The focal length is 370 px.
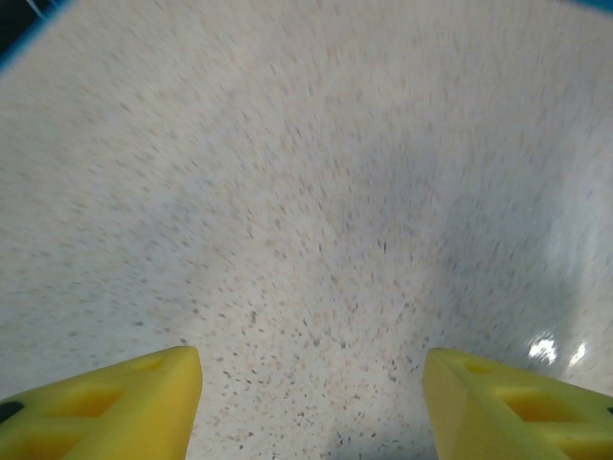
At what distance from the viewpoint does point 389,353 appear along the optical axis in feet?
0.789

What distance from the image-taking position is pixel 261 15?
342mm

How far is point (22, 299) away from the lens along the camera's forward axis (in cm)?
24.5

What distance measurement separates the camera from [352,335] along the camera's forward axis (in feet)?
0.799

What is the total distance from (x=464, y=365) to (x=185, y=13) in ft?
1.231

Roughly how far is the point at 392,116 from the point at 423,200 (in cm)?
7.8

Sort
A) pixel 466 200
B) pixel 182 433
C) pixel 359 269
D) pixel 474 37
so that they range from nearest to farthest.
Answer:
pixel 182 433, pixel 359 269, pixel 466 200, pixel 474 37

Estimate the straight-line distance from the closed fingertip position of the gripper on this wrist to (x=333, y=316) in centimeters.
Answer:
15.7

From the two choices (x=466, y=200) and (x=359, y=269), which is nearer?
(x=359, y=269)

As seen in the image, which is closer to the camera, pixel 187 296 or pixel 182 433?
pixel 182 433

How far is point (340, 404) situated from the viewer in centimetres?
22.9

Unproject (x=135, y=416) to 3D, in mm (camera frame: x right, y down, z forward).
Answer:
(-29, 31, 62)

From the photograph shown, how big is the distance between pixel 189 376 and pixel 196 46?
0.317 m

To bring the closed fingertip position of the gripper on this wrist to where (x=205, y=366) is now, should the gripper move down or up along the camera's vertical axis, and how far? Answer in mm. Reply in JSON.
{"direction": "down", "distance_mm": 52}

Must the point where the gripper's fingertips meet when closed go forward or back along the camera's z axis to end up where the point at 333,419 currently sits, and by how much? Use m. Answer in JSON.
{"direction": "forward", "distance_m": 0.133}

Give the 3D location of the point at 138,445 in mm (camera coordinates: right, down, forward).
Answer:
(-29, 37, 63)

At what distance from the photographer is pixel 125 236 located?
0.861 feet

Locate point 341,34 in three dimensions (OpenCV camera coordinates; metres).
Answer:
(0.032, -0.177, 0.337)

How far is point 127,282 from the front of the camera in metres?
0.251

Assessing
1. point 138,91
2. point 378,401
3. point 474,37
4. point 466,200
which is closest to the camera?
point 378,401

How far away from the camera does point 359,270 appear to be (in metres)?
0.259

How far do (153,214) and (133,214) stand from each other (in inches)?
0.57

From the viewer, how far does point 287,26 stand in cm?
33.8

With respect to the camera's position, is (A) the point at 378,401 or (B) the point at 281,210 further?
(B) the point at 281,210

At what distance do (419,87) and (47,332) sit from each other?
1.093 ft

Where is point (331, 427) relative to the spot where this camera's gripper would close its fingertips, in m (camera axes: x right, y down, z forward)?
(0.014, 0.086, 0.131)

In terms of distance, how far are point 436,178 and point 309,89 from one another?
128mm
